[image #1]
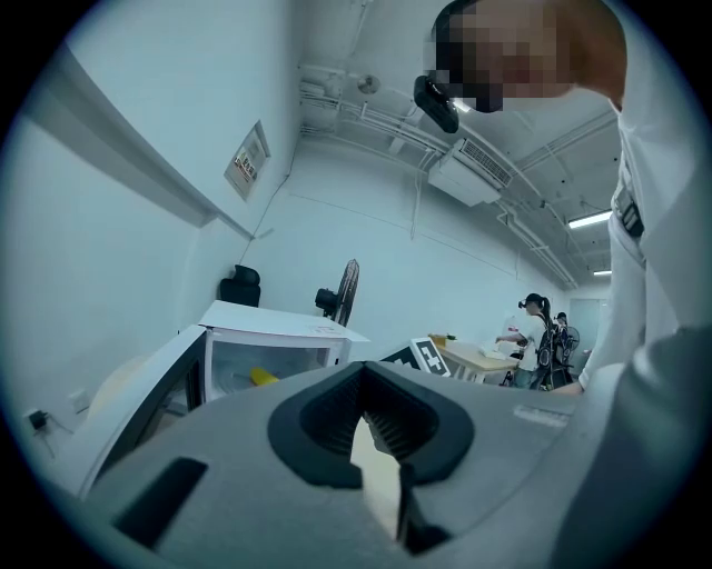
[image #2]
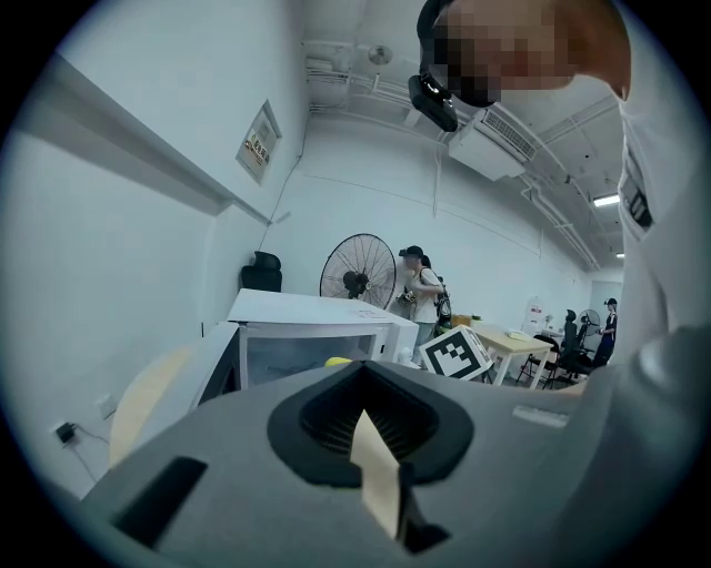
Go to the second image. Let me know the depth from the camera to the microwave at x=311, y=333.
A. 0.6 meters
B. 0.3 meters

B

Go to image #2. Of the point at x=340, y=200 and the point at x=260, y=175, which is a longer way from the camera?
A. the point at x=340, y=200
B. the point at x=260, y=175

A

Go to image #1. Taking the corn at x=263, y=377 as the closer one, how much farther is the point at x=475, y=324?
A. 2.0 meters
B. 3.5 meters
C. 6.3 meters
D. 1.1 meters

A

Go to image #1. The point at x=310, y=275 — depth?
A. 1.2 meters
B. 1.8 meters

B

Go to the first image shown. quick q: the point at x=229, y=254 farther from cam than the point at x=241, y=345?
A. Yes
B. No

A

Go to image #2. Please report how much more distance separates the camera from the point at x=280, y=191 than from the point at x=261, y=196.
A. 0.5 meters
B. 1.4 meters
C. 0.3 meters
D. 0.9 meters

C

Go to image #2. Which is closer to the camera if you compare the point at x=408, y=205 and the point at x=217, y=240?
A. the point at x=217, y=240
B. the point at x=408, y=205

A

